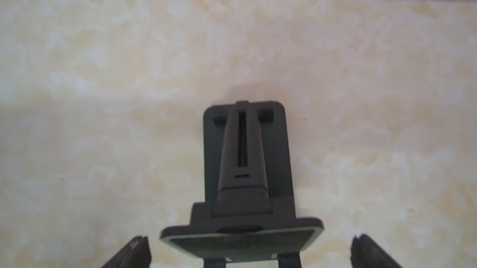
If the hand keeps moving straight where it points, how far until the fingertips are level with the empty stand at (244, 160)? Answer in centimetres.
5.0
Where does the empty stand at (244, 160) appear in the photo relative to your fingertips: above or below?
above
